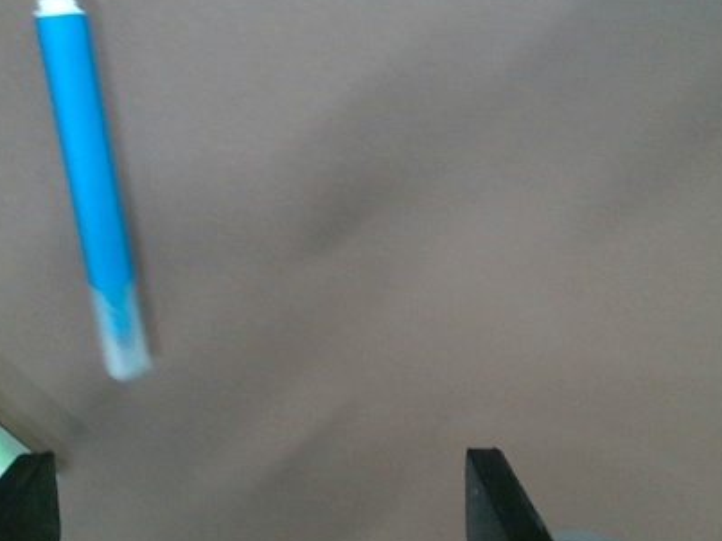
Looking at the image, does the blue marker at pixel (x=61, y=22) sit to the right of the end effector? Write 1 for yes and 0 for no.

0

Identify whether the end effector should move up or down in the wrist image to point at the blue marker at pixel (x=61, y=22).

up

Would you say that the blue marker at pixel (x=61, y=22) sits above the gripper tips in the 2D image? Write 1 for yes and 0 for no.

1

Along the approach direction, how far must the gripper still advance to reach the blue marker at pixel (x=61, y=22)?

2.4 in

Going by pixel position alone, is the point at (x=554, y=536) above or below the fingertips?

below

